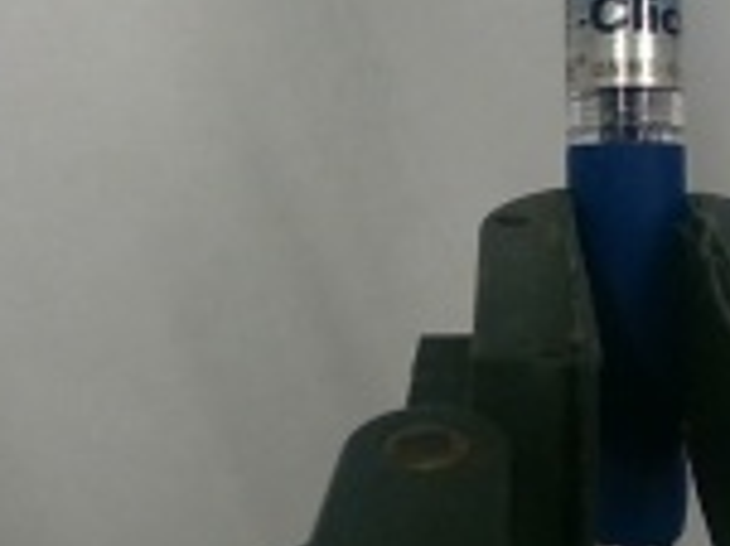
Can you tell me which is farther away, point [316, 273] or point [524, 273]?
point [316, 273]
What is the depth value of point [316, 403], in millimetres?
169
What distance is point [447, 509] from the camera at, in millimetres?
65
